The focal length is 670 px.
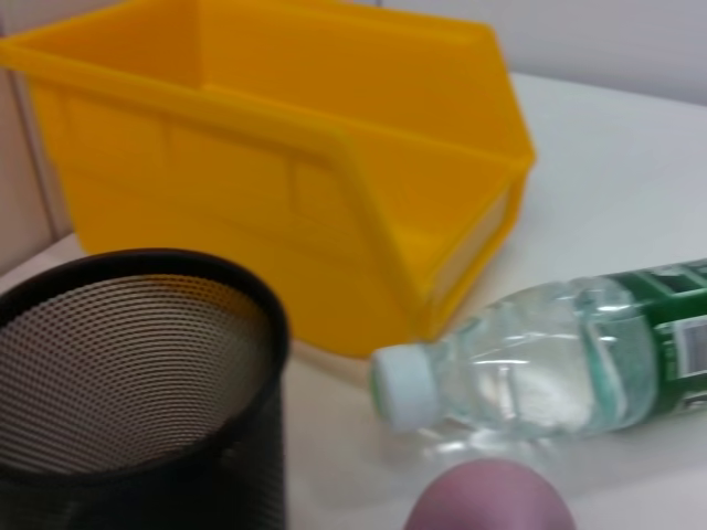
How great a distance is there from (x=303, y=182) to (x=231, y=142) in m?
0.033

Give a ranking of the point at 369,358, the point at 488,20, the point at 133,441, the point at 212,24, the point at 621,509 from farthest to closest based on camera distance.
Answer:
the point at 488,20, the point at 212,24, the point at 369,358, the point at 621,509, the point at 133,441

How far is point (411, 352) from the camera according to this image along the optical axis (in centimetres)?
25.1

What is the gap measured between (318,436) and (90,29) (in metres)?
0.227

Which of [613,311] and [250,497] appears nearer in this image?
[250,497]

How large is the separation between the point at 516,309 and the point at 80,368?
0.515 feet

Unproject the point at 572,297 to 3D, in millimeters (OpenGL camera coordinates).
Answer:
(87, -11, -261)

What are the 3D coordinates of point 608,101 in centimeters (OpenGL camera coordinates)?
(21.5, 13.7, -55.8)

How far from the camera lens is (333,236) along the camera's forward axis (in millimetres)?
261

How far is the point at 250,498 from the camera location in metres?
0.170

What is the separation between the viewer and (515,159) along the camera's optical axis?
0.343m

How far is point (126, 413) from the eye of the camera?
21.0 cm

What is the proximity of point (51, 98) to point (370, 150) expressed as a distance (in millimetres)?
164

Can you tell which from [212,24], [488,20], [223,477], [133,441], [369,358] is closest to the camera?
[223,477]

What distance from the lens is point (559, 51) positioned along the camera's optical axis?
60.5cm

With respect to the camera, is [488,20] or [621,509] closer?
[621,509]

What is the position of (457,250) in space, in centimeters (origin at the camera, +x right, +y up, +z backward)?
(4.7, 0.8, -28.5)

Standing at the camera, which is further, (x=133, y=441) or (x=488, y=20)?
(x=488, y=20)

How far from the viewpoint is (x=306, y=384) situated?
29.5 cm

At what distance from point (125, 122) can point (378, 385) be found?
15.3cm

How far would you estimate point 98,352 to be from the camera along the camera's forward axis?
0.203m

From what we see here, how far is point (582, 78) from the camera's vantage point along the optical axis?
1.989 feet

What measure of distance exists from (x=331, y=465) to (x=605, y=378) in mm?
108
